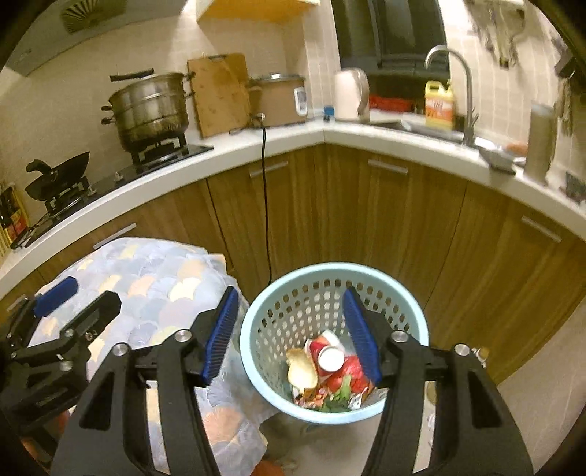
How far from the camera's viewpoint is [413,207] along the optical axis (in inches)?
24.05

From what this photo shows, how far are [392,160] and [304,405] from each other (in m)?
0.660

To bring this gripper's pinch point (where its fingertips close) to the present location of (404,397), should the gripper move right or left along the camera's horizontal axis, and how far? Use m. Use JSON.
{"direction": "right", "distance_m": 0.031}

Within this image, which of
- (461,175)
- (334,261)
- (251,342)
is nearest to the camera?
(251,342)

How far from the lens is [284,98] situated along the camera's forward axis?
806 millimetres

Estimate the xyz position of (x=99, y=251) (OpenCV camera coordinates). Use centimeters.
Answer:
(-47.4, 3.1, 40.1)

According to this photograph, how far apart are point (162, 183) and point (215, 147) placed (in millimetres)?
235

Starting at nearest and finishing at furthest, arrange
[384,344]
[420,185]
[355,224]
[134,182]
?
1. [384,344]
2. [134,182]
3. [420,185]
4. [355,224]

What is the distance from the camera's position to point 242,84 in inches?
38.44

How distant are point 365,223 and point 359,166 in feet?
0.705

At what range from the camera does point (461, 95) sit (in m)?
0.639

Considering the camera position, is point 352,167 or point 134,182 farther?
point 352,167

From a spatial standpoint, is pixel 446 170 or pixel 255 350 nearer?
pixel 255 350

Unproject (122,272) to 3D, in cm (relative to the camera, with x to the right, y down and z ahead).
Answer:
(-33.2, 6.6, 34.7)

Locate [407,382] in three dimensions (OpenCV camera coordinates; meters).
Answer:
(0.036, 0.044, 0.052)

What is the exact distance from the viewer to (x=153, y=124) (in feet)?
1.876

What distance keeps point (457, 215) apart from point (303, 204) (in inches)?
21.63

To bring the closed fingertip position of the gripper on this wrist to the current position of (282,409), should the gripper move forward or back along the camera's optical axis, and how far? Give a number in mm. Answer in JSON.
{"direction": "forward", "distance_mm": 77}

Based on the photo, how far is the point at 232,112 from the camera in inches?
39.82

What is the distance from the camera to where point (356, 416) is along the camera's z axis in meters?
0.186

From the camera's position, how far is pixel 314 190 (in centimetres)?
85.2

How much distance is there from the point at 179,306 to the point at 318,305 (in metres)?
0.264

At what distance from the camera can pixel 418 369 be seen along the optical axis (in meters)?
0.056

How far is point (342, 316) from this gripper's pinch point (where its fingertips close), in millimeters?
363

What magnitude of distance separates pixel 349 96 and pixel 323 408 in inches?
39.34

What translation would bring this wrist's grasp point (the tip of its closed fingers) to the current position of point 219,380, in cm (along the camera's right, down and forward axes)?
(-8.2, 12.1, 7.5)

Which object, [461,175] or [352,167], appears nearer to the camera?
[461,175]
